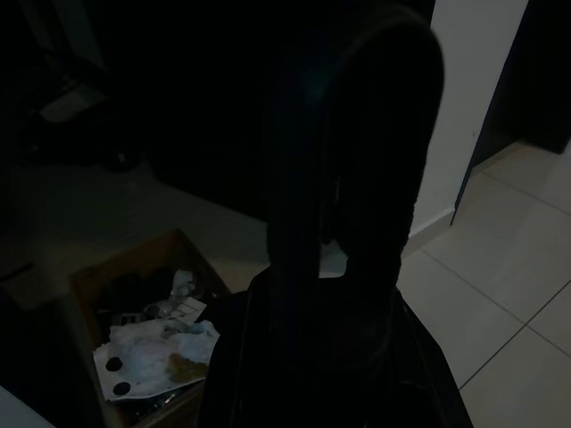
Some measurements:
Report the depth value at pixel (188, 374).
0.695 metres

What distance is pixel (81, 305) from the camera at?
0.860 metres

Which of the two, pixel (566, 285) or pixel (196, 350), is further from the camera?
pixel (566, 285)

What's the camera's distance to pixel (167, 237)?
1.016 metres

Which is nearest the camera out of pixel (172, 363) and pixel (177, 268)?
pixel (172, 363)

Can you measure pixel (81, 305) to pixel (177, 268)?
0.272 metres

